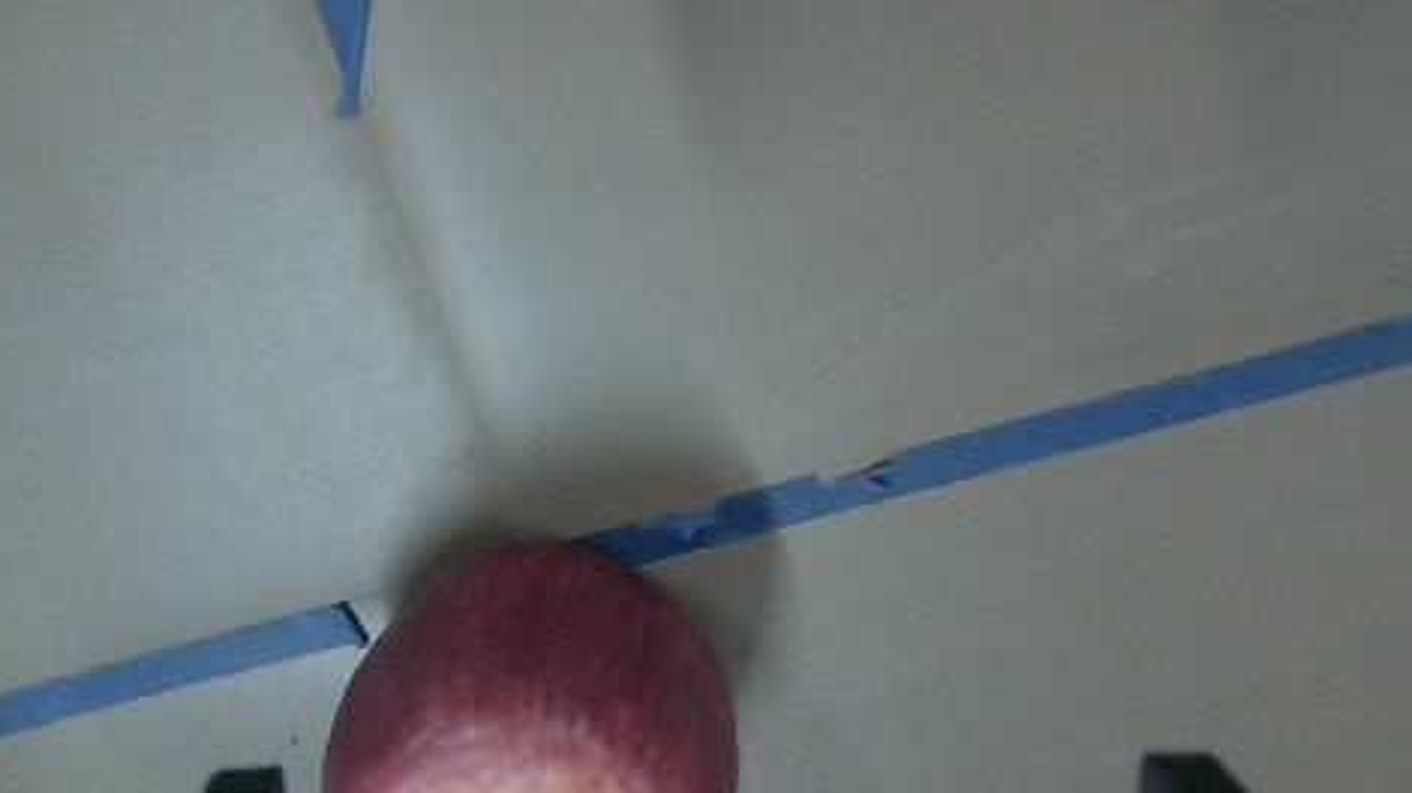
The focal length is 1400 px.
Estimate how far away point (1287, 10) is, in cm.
23.6
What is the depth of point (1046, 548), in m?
0.274
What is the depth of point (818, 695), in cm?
28.8
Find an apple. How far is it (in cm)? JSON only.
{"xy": [530, 746], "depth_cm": 22.2}
